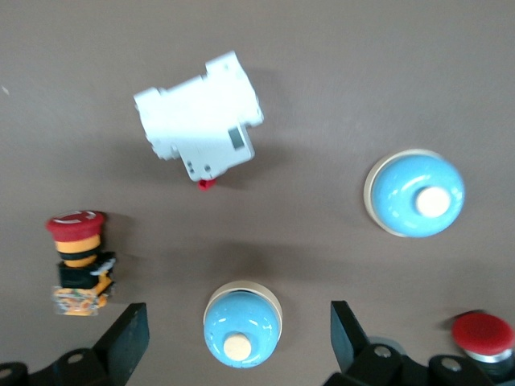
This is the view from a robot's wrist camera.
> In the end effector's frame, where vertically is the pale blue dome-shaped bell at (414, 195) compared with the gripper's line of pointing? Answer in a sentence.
The TCP, moving up or down in the tool frame to center on the pale blue dome-shaped bell at (414, 195), needs to go 5.5 cm up.
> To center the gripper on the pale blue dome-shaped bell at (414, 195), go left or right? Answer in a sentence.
The pale blue dome-shaped bell at (414, 195) is positioned to the gripper's right.
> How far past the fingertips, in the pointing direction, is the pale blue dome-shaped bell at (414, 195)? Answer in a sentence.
The along-axis distance from the fingertips to the pale blue dome-shaped bell at (414, 195) works out to 4.2 cm.
